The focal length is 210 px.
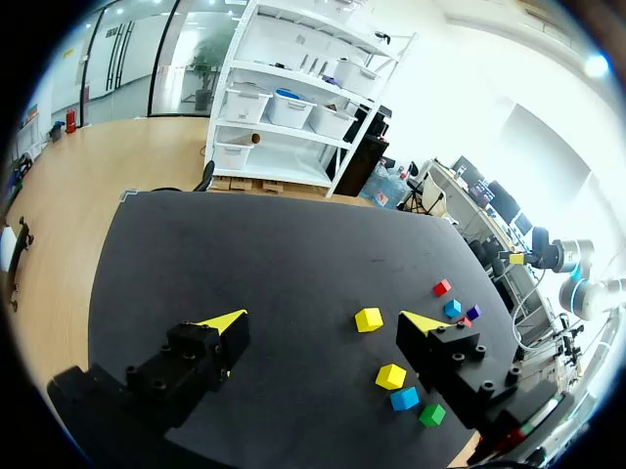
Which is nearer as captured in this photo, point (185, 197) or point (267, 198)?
point (185, 197)

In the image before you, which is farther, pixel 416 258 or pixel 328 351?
pixel 416 258

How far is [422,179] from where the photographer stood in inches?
108.74

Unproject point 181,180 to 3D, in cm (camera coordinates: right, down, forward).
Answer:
(-114.3, -48.0, 133.7)

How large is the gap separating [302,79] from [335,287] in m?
1.378

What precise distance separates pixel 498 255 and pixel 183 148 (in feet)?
12.057

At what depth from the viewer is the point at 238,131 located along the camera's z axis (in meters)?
1.336

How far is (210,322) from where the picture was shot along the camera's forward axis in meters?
0.090

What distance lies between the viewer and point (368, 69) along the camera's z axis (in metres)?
1.046

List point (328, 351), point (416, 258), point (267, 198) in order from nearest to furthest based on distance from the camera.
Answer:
1. point (328, 351)
2. point (267, 198)
3. point (416, 258)

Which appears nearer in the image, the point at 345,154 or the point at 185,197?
the point at 185,197

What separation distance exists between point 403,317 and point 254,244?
280mm

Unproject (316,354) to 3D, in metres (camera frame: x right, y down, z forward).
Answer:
(-0.009, 0.159, 0.254)

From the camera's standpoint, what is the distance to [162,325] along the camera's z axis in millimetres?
185

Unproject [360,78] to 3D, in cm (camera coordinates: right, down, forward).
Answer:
(26.6, -113.2, 110.7)

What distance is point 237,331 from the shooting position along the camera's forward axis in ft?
0.330

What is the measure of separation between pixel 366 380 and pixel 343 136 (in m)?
1.619

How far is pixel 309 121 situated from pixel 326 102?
35.4 centimetres

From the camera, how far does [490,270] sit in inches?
72.79

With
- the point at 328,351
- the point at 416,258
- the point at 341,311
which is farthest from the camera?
the point at 416,258

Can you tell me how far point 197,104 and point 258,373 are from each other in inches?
138.59

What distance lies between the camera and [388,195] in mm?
2143

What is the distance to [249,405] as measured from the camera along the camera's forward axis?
6.75 inches
